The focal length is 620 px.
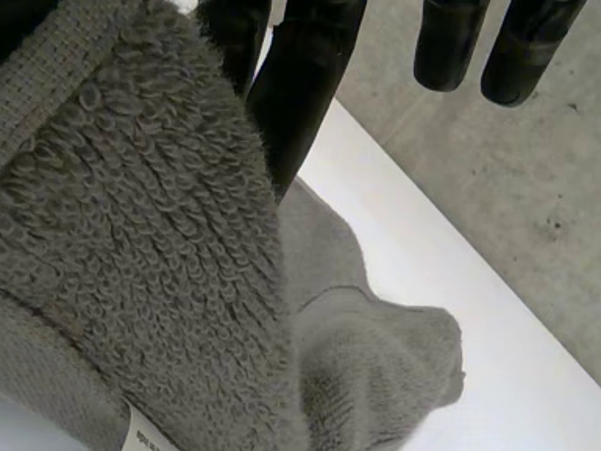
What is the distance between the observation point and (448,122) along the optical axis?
711mm

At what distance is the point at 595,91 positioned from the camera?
624mm

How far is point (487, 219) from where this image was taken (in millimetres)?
682

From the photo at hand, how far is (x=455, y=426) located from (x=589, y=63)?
0.394m

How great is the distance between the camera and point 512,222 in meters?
0.667

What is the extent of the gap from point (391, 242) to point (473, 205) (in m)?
0.168

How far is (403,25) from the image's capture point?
0.743 meters

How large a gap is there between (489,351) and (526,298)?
0.148 meters

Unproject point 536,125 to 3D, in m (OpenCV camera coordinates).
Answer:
(0.239, -0.100, 0.655)

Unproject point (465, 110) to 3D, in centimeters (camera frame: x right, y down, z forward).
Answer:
(17.9, -12.5, 69.9)

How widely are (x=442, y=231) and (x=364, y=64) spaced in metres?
0.239

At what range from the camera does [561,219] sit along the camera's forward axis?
2.097 feet

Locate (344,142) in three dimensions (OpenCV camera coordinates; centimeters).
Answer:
(4.7, -8.9, 69.0)

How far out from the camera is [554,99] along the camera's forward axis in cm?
64.5

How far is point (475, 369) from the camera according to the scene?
0.496 m

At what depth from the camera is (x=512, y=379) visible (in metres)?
0.518
